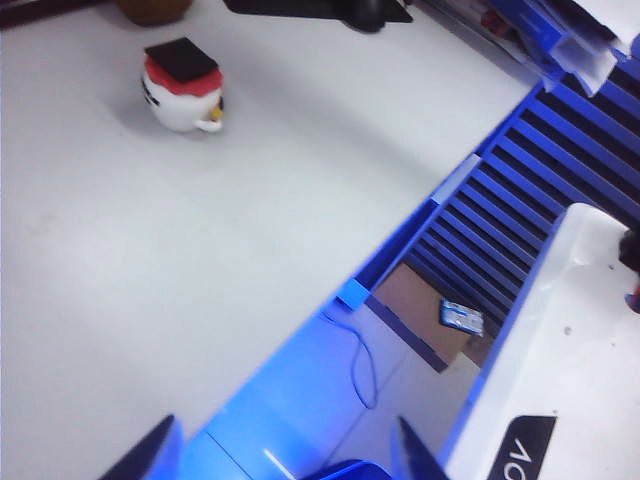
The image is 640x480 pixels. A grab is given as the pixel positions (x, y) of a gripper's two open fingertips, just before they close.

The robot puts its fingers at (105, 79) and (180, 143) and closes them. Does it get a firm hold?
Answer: No

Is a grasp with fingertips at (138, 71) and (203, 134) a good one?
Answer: Yes

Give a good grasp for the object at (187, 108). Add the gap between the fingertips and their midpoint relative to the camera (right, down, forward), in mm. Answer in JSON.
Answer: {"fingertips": [[125, 91], [237, 111]], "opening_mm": 76, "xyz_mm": [-104, -101, 328]}

